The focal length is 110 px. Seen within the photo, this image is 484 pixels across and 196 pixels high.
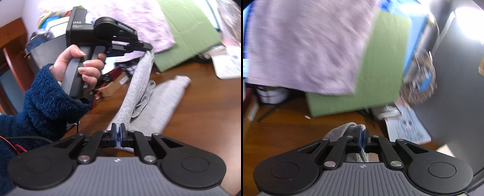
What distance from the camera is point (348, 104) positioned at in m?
0.334

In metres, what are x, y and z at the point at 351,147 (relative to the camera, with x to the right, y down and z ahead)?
(-0.011, 0.037, 0.093)

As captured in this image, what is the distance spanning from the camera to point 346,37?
215 millimetres

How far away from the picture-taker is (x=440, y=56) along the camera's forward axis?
0.347 metres

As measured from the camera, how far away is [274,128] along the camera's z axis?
227 mm

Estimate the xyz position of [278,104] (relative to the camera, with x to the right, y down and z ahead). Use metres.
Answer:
(-0.270, -0.003, 0.282)

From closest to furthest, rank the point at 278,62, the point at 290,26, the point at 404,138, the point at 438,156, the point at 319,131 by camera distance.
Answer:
the point at 438,156
the point at 290,26
the point at 278,62
the point at 319,131
the point at 404,138

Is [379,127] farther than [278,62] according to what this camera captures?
Yes

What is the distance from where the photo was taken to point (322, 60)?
223 mm

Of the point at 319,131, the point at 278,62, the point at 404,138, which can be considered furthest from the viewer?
the point at 404,138

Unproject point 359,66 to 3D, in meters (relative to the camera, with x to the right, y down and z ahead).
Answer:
(-0.011, -0.097, 0.273)

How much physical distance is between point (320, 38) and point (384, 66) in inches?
7.50

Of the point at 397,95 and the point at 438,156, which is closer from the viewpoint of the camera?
the point at 438,156

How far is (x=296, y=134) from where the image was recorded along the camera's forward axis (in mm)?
245

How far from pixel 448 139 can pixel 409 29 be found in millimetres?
409

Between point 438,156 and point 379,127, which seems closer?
point 438,156

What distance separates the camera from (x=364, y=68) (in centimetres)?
28.6

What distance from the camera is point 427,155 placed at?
0.063 meters

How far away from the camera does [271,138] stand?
0.671 feet

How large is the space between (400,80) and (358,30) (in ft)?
0.706

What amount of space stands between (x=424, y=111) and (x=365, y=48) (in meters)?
0.365

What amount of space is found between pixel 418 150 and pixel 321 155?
0.074m

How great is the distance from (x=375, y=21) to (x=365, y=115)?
0.290 m
